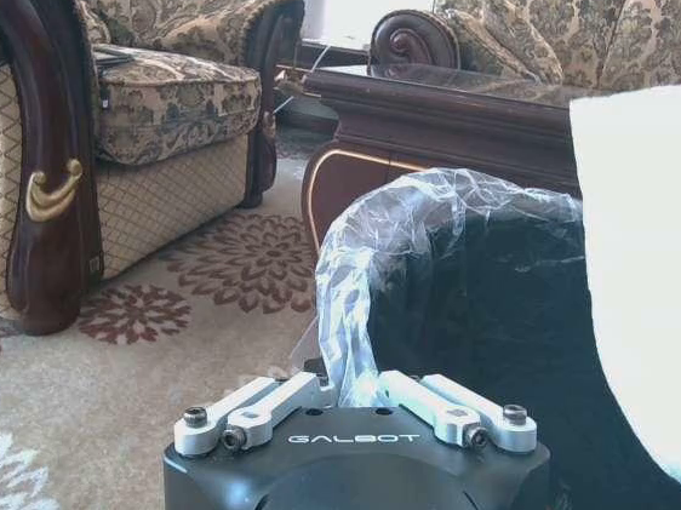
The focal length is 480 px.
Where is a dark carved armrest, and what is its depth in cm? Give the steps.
Pixel: (410, 35)
Edges: (374, 35), (456, 40)
Apparent size = √((456 - 374)² + (40 - 35)²) = 82 px
Physical size ≈ 29.6 cm
Depth = focal length · physical size / apparent size = 480 · 29.6 / 82 = 173.3 cm
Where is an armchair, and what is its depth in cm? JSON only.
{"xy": [67, 166], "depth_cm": 79.5}
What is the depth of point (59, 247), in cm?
82.2
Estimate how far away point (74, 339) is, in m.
0.883
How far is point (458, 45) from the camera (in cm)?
174.3
